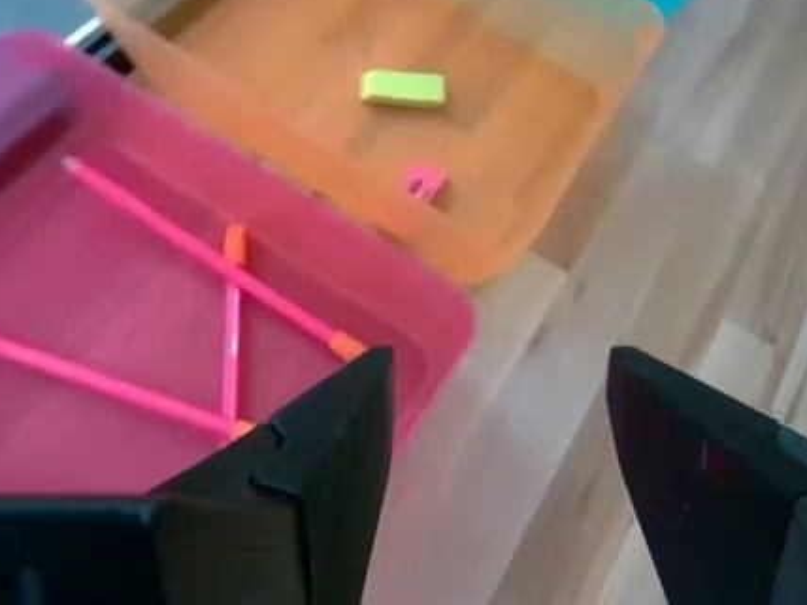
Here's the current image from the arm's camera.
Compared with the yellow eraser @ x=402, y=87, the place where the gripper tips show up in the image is lower.
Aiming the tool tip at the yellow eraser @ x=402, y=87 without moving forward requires 4 centimetres to the left and 3 centimetres up.
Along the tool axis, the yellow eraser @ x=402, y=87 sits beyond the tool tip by 28 centimetres.
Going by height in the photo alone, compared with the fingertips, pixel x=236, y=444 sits lower.
